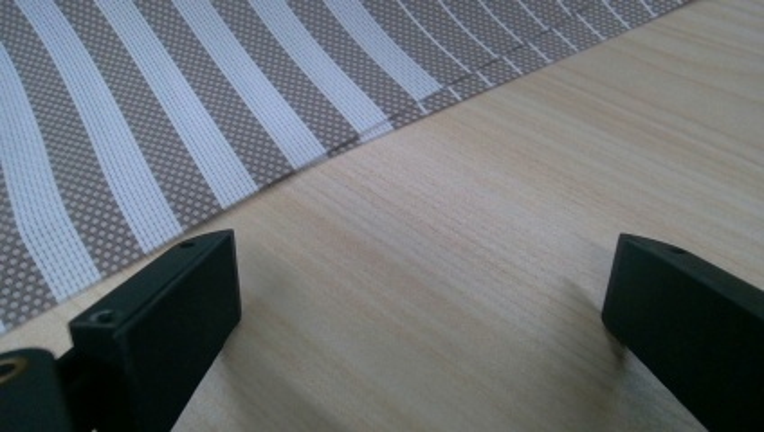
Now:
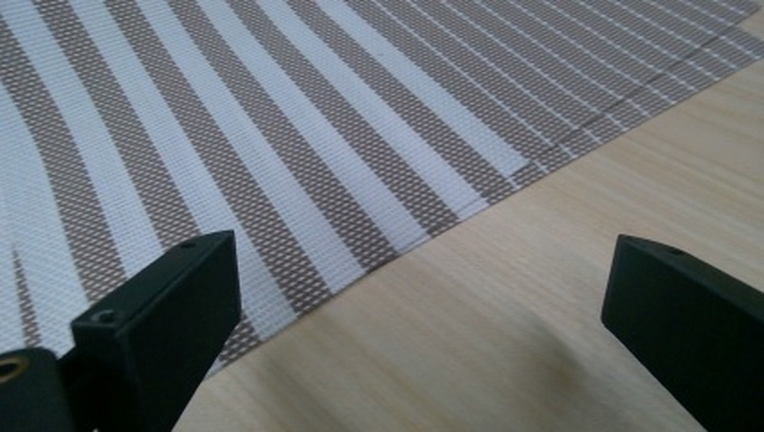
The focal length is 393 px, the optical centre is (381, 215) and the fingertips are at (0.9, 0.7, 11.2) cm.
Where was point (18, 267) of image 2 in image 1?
out of view
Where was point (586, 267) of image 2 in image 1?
[550, 235]
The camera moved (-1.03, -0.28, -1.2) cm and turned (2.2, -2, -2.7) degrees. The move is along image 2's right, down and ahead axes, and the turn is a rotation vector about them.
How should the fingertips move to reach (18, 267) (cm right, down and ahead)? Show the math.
Same point in image 1: out of view, so can't triangulate
Estimated depth ~ 12.0 cm
Right of the camera = (x - centre x) * depth / focal length = (18 - 381) * 12.0 / 393 = -11.1 cm
Down from the camera = (y - centre y) * depth / focal length = (267 - 215) * 12.0 / 393 = 1.6 cm
Offset = (right, down, depth) - fingertips = (-11.1, 1.6, 12.0) - (0.9, 0.7, 11.2) = (-12.0, 0.9, 0.8) cm
Would closing now pinch that exact spot? no
